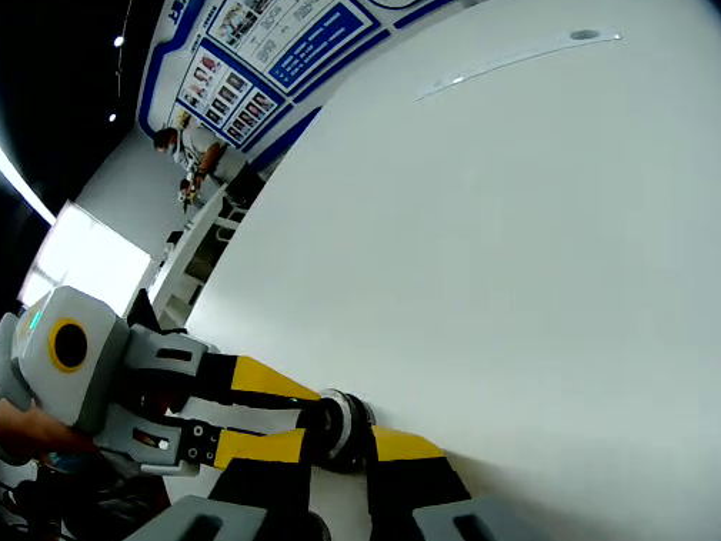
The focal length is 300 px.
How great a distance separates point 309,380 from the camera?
0.193 meters

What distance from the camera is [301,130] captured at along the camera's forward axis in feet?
8.711

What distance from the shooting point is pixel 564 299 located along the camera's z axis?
0.110 metres

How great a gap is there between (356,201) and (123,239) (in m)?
4.028

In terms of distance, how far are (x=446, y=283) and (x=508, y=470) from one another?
0.337 ft

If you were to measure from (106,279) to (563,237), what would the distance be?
13.782 feet

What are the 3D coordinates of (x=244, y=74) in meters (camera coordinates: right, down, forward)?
(-0.990, -1.779, 2.156)

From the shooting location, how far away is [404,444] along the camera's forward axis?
0.083m

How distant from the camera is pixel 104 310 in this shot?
12.0 cm

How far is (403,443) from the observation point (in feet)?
0.275

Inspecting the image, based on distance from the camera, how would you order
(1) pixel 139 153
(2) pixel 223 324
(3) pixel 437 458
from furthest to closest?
(1) pixel 139 153
(2) pixel 223 324
(3) pixel 437 458

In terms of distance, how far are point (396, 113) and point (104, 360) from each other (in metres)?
0.414

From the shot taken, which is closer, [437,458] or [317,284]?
[437,458]

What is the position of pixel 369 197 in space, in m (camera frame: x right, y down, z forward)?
(0.009, -0.069, 0.282)

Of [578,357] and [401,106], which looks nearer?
[578,357]

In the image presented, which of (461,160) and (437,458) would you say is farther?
(461,160)

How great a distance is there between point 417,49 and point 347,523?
31.37 inches

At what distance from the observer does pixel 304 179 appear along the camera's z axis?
47.2 cm

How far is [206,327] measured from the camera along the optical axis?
16.38 inches

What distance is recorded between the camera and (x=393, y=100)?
1.367ft

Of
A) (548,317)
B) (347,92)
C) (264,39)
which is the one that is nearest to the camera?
(548,317)

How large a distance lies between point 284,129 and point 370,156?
9.059 ft

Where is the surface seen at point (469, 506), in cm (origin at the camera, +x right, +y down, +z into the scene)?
(2.7, 5.4, 5.1)
